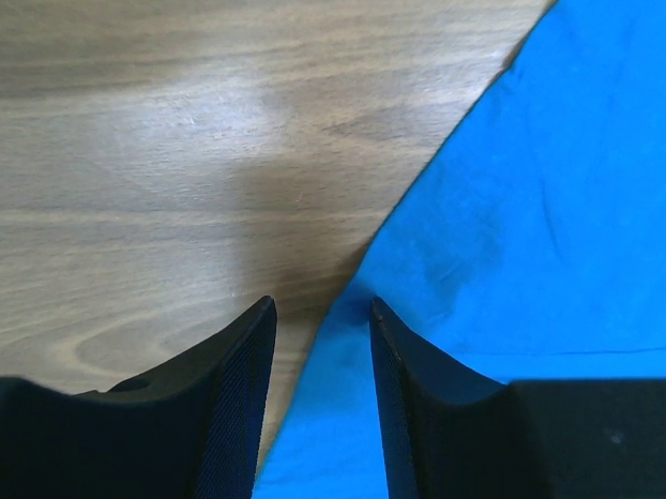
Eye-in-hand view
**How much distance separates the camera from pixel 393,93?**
13.4 centimeters

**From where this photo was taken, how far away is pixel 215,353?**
9.2 centimeters

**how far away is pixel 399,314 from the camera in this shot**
16.1 centimeters

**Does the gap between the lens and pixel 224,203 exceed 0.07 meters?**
yes

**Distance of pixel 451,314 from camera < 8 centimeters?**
no

